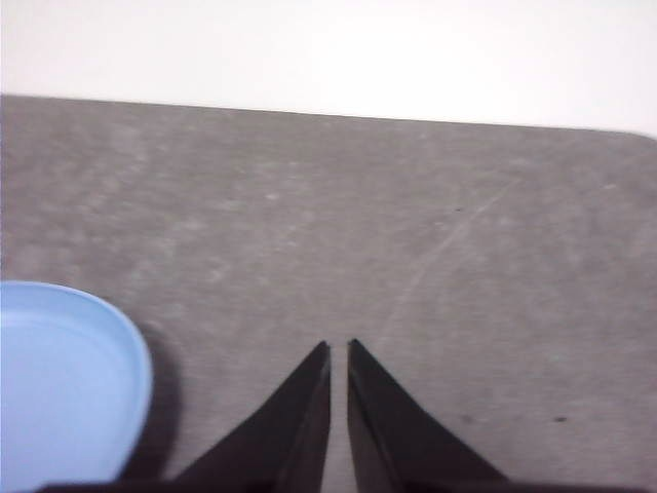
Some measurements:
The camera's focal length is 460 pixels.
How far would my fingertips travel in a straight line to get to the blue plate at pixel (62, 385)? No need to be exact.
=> approx. 21 centimeters
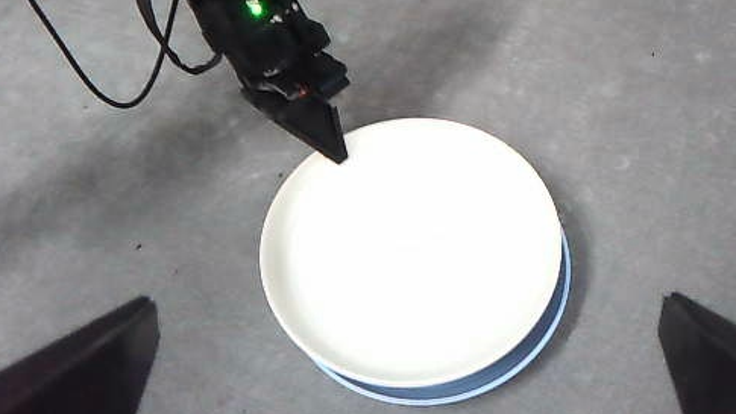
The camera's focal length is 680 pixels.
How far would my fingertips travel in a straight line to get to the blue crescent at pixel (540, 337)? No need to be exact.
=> approx. 34 centimeters
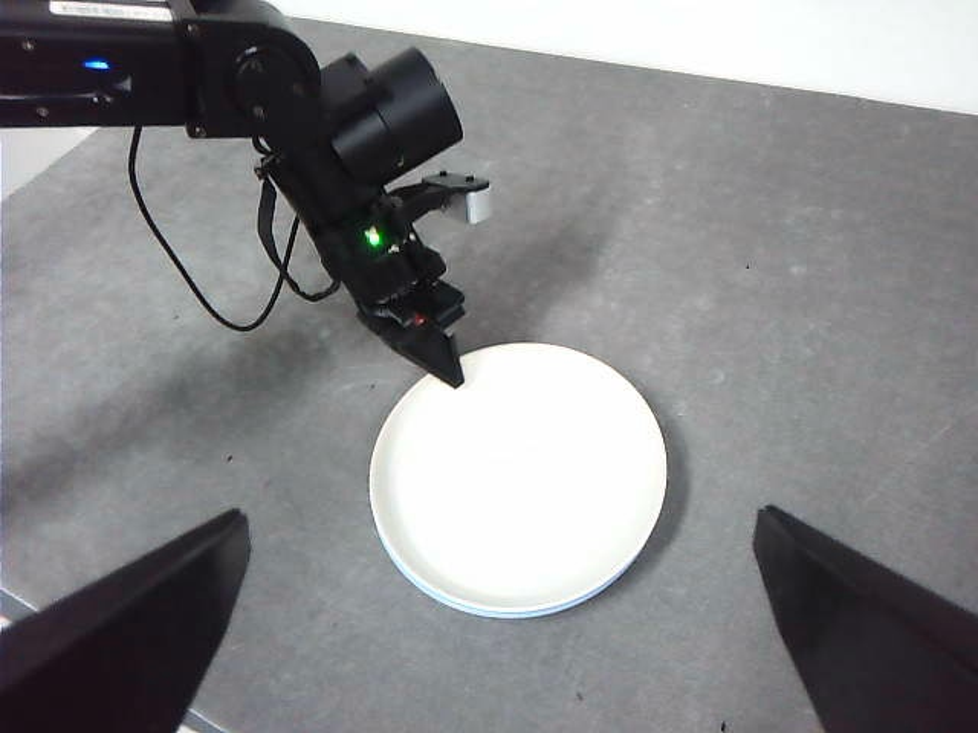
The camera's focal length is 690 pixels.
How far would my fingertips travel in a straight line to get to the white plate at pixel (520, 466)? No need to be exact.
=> approx. 38 centimeters
